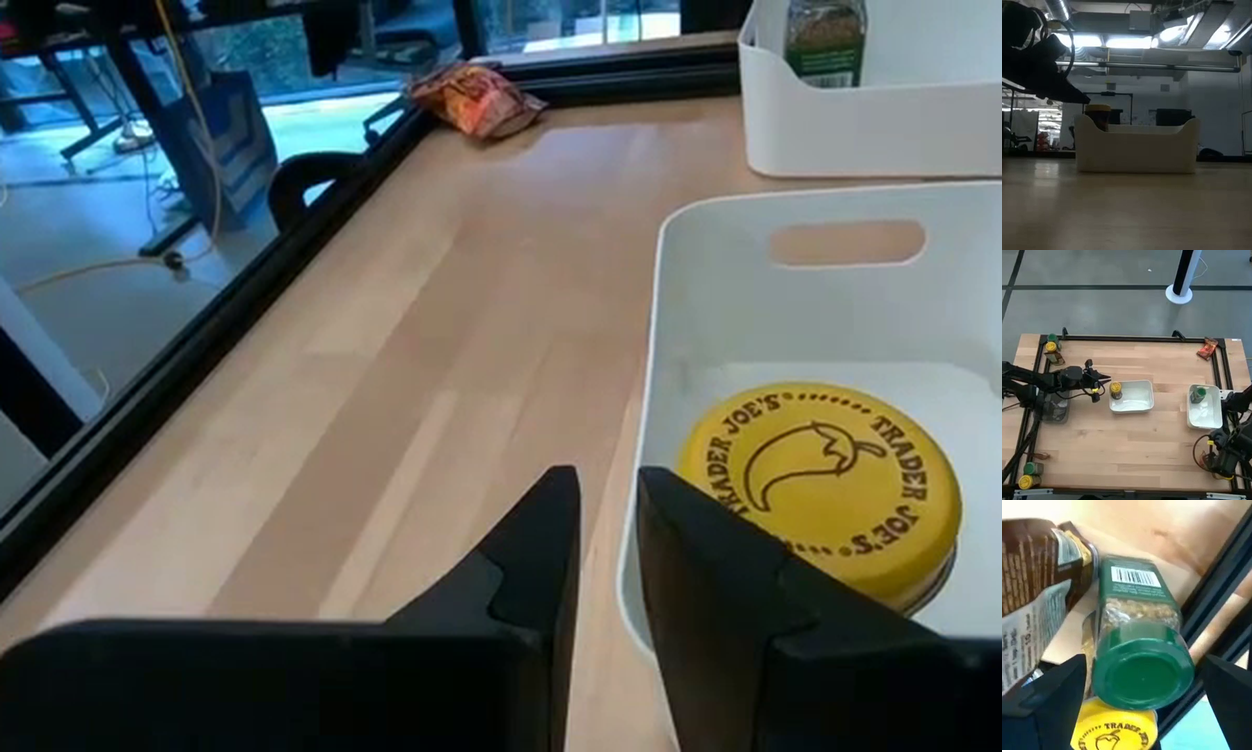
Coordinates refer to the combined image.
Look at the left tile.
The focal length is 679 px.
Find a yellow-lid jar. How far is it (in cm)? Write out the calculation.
Pixel: (817, 485)
Edge pixels: (726, 401), (950, 551)
Size in the image = √((950 - 726)² + (551 - 401)²) = 270 px
True size ≈ 4.7 cm
Depth = focal length · true size / size in the image = 679 · 4.7 / 270 = 11.8 cm
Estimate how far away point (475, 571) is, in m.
0.07
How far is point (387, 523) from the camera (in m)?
0.28
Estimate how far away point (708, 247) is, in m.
0.27
